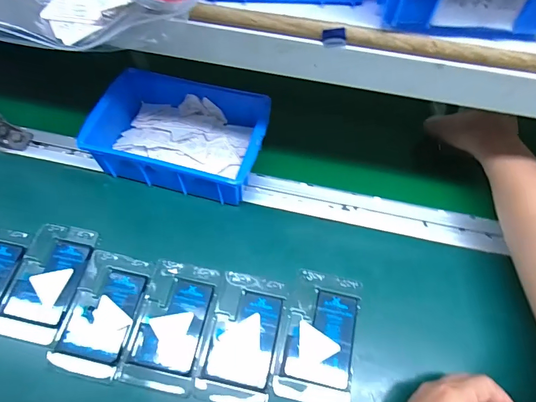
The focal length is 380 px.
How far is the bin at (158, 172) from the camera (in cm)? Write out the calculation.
Endpoints: (90, 112), (258, 153)
Physical span ≈ 21.8 cm
Span in the image = √((258 − 90)² + (153 − 112)²) = 173 px
Depth = focal length × physical span ÷ span in the image = 380 × 21.8 ÷ 173 = 47.9 cm
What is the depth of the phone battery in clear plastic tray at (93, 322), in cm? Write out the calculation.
Endpoints: (121, 254), (77, 374)
Physical span ≈ 13.4 cm
Span in the image = √((121 − 77)² + (374 − 254)²) = 128 px
Depth = focal length × physical span ÷ span in the image = 380 × 13.4 ÷ 128 = 39.8 cm
